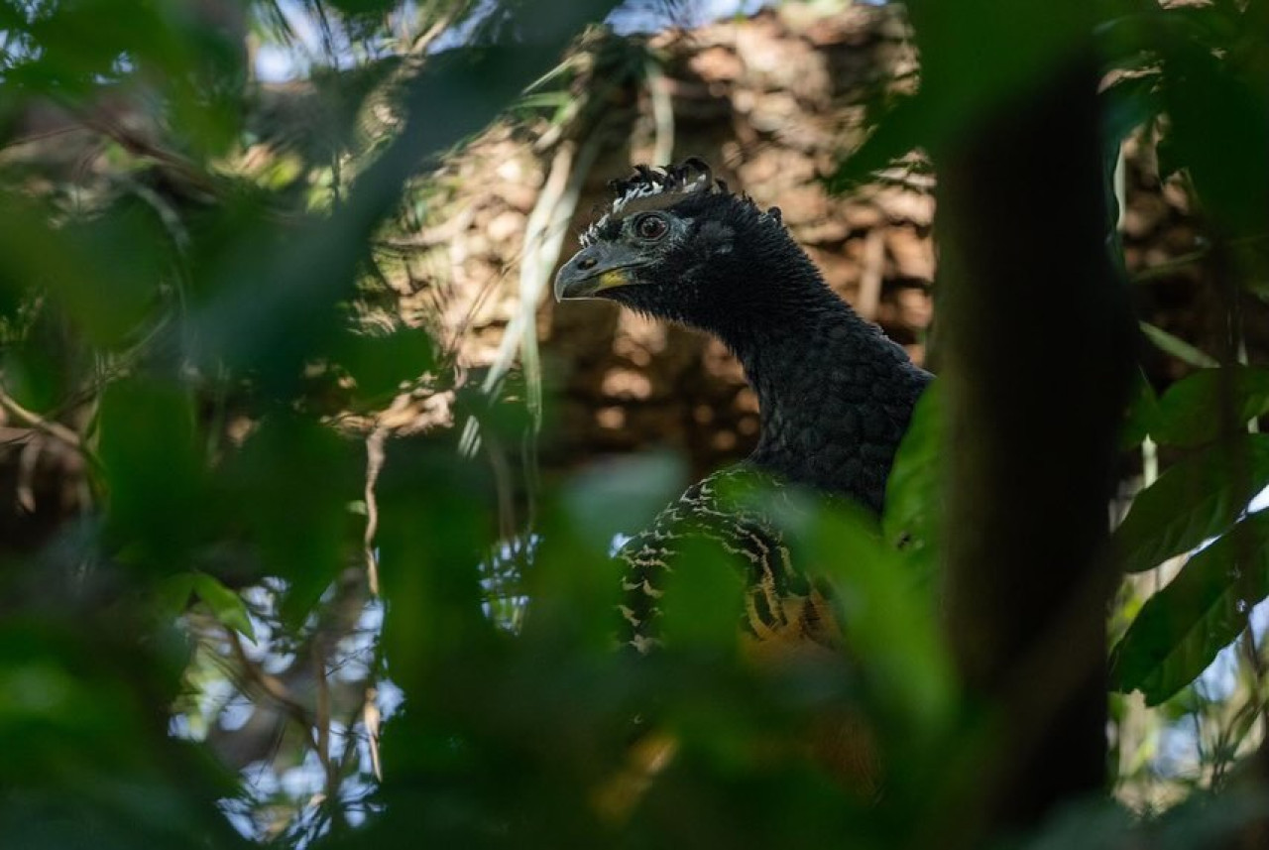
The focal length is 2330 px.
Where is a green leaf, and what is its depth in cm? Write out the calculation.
Location: (874, 608)
Endpoints: (796, 499), (943, 719)
Apparent size = √((943 - 796)² + (719 - 499)²) = 265 px
True size ≈ 10.4 cm
Depth = focal length · true size / apparent size = 2330 · 10.4 / 265 = 91.4 cm
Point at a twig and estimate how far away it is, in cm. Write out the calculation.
Location: (372, 504)
Endpoints: (371, 594), (376, 425)
Apparent size = √((376 - 371)² + (594 - 425)²) = 169 px
True size ≈ 7.4 cm
Depth = focal length · true size / apparent size = 2330 · 7.4 / 169 = 102.0 cm
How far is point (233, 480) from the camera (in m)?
0.935
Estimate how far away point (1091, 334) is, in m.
0.977
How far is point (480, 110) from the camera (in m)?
0.879
